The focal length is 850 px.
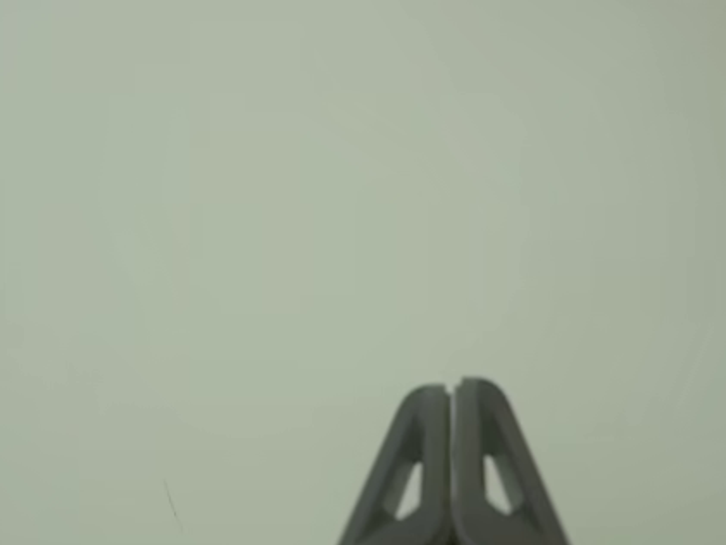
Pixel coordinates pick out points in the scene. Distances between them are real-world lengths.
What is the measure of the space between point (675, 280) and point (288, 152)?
1.150 feet

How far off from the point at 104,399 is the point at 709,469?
23.36 inches

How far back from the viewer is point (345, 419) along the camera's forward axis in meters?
0.819

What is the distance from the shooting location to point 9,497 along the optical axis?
2.875 ft

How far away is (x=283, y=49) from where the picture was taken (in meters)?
0.720

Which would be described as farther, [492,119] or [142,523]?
[142,523]

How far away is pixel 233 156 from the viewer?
74.9 cm

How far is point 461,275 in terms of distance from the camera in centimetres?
76.6

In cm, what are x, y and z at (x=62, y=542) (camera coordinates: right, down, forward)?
(-31.8, 28.4, 88.8)

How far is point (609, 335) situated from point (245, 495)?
1.289 feet

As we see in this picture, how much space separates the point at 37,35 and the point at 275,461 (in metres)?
0.416

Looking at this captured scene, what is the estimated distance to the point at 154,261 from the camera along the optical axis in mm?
782

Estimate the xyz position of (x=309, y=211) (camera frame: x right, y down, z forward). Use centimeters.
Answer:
(-4.4, -5.0, 75.9)

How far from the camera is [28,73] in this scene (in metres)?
0.739

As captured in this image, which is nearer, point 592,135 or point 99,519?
point 592,135

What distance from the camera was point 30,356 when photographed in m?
0.823

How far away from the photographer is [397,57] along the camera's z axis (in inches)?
28.20

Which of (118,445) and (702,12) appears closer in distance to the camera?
(702,12)

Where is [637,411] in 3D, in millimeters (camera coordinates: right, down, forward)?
(262, 129, 792)

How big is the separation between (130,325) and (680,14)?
530 mm

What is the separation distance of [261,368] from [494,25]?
35.5 centimetres
